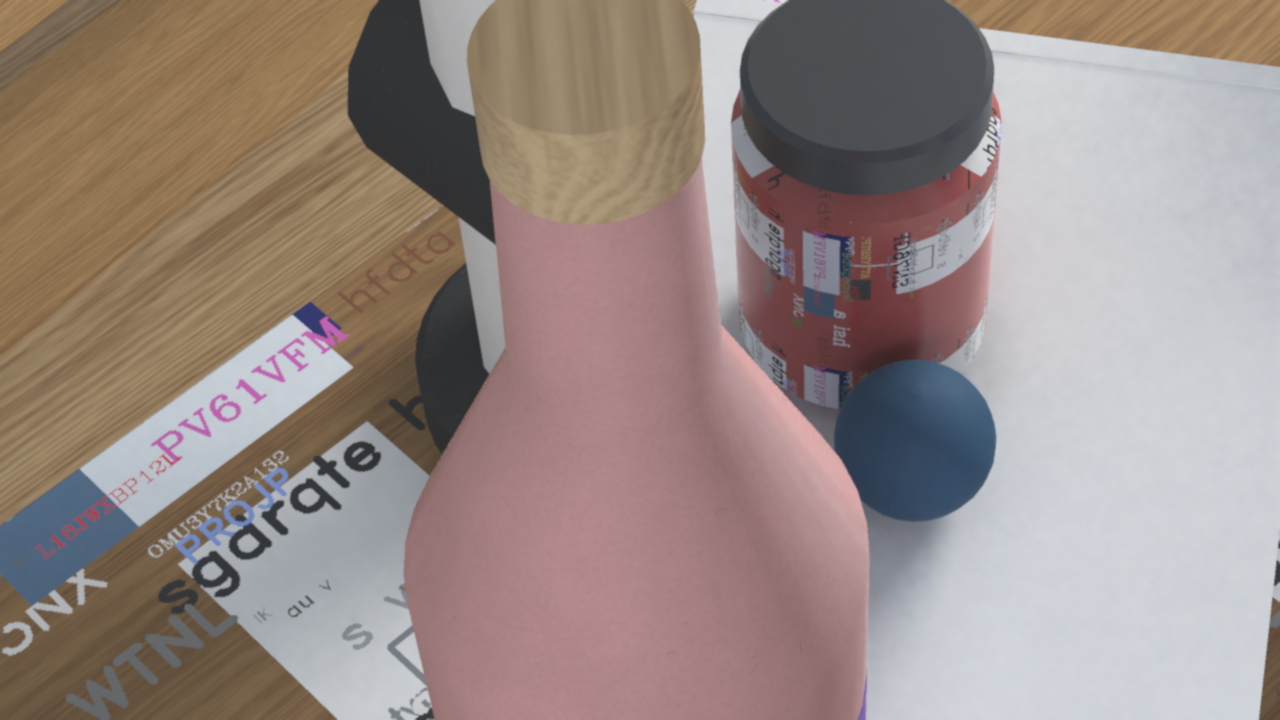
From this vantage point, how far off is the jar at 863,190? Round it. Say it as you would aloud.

fifty-nine centimetres

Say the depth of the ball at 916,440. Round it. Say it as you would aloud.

sixty-one centimetres

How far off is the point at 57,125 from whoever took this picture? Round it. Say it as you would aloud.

two hundred nineteen centimetres

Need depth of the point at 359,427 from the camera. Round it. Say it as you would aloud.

one hundred four centimetres

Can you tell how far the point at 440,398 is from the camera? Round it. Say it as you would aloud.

one hundred centimetres

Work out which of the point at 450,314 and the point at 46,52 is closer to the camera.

the point at 450,314

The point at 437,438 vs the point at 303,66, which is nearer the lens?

the point at 437,438

